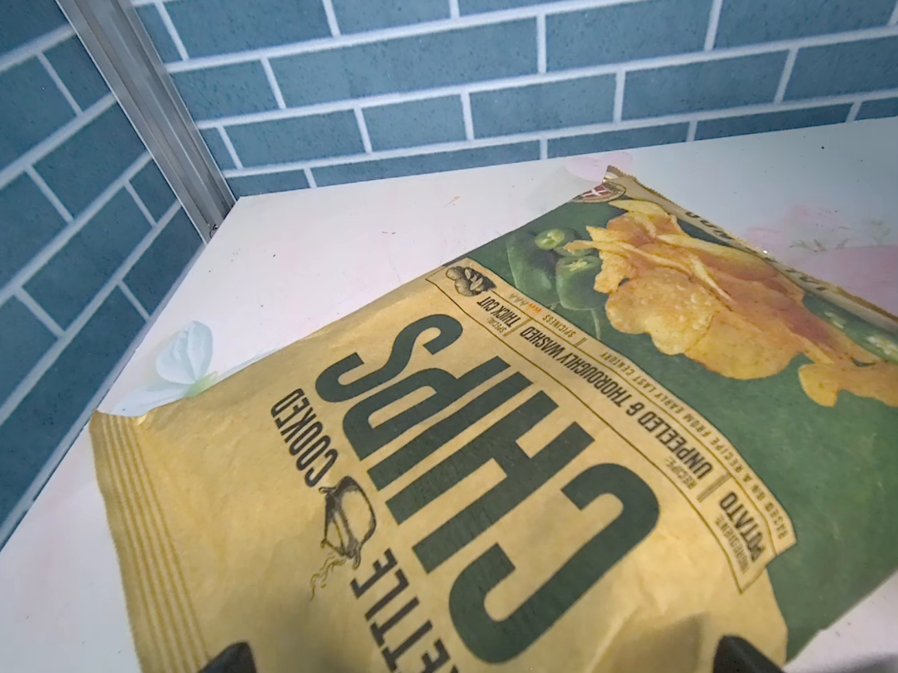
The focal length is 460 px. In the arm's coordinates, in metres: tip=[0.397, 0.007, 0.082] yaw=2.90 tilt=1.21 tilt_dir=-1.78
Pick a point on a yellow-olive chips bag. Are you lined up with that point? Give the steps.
Yellow-olive chips bag: at (616, 449)
Spot straight below the gripper: (479, 657)
Offset right in the picture ≈ 0.037 m
Offset up in the picture ≈ 0.046 m
Picture right, in the arm's axes = (cos(yaw), sin(yaw)) = (cos(2.90), sin(2.90)) = (-0.971, 0.239)
Picture up, in the arm's axes = (-sin(yaw), cos(yaw)) = (-0.239, -0.971)
Move = offset right × picture right + offset up × picture up = 0.037 × (-0.971, 0.239) + 0.046 × (-0.239, -0.971) = (-0.047, -0.036) m
New position = tip + move = (0.397, 0.007) + (-0.047, -0.036) = (0.350, -0.029) m
Distance to move = √((-0.047)² + (-0.036)²) = 0.059 m
Lined up (within 0.02 m)? 0.059 ≥ 0.02, so no
